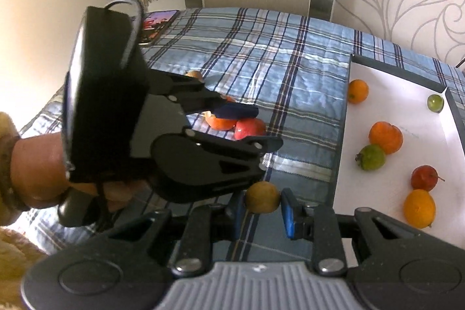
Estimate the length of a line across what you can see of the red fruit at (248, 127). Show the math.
True span ≈ 3.2 cm
Edges: (234, 130), (265, 125)
Span in pixels = sqrt((265 - 234)^2 + (130 - 125)^2) = 31 px
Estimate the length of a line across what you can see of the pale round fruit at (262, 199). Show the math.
True span ≈ 1.9 cm
Edges: (262, 181), (262, 213)
Span in pixels = 213 - 181 = 32 px
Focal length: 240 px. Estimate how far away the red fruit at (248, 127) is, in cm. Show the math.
Depth = focal length * true span / span in pixels = 240 * 3.2 / 31 = 24.8 cm
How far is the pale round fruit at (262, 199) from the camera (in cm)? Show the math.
Depth = focal length * true span / span in pixels = 240 * 1.9 / 32 = 14.2 cm
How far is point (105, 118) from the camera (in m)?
0.089
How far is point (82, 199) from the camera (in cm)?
14.4
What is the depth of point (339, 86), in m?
0.336
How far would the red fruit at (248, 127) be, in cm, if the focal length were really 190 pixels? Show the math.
Depth = focal length * true span / span in pixels = 190 * 3.2 / 31 = 19.6 cm
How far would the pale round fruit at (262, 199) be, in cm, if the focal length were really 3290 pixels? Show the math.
Depth = focal length * true span / span in pixels = 3290 * 1.9 / 32 = 195.3 cm
